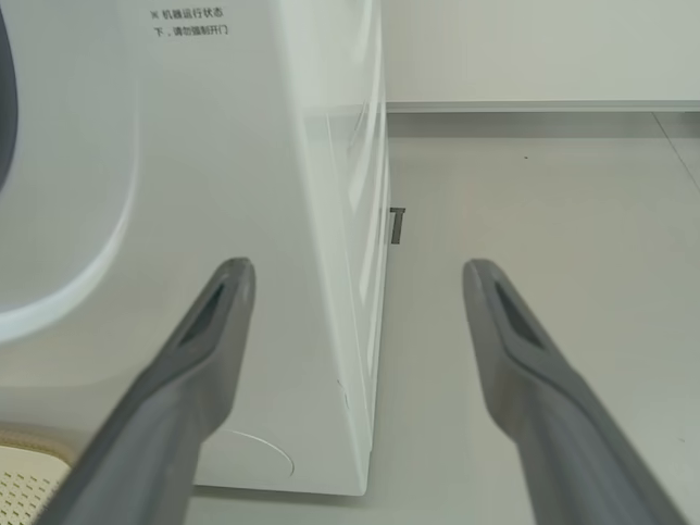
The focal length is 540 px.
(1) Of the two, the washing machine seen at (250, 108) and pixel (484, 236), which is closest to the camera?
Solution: That would be the washing machine seen at (250, 108).
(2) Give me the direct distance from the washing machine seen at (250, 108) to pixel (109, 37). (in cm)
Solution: I'd say 6.2 centimeters.
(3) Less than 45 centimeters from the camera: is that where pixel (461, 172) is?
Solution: No.
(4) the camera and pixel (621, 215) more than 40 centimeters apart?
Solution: Yes.
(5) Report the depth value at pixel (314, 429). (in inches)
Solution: The camera is 14.4 inches from pixel (314, 429).
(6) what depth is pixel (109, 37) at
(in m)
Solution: Estimated at 0.197 meters.
